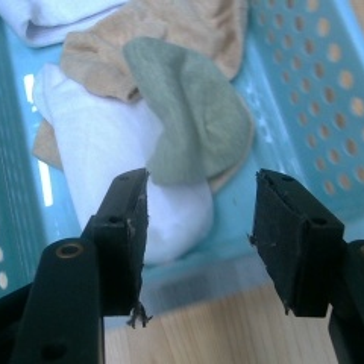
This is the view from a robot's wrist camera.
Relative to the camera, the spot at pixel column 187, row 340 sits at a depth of 19.5 centimeters.
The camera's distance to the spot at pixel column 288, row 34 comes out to 19.6 centimeters.
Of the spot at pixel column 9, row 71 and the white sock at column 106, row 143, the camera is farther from the spot at pixel column 9, row 71.
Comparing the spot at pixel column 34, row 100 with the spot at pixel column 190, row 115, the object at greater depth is the spot at pixel column 34, row 100.
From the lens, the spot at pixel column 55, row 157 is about 20.4 centimeters away.
